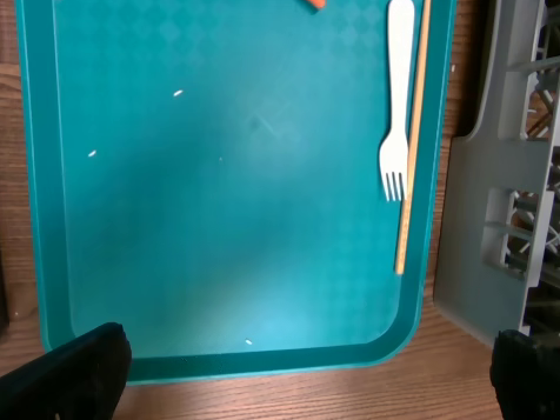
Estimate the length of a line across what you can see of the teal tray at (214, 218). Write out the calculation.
Physical size ≈ 30.2 cm
Edge pixels: (31, 190), (434, 190)
Apparent size = 434 − 31 = 403 px
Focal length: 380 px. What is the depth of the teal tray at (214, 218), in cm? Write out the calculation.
Depth = focal length × physical size / apparent size = 380 × 30.2 / 403 = 28.5 cm
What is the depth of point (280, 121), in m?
0.297
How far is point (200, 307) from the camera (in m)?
0.312
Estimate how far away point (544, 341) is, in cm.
31.1
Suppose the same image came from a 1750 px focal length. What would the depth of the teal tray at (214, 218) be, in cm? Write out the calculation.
Depth = focal length × physical size / apparent size = 1750 × 30.2 / 403 = 131.1 cm
